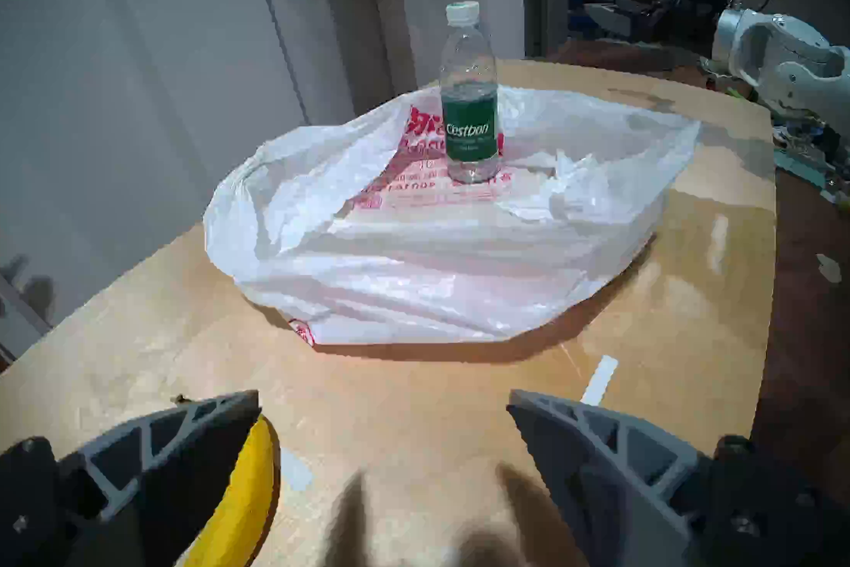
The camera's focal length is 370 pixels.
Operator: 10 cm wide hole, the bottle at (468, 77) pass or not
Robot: Yes.
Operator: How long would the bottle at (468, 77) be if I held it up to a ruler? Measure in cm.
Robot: 18.3 cm.
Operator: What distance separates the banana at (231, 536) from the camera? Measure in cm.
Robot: 19.0 cm.
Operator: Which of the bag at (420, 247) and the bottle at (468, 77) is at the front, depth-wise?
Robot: The bag.
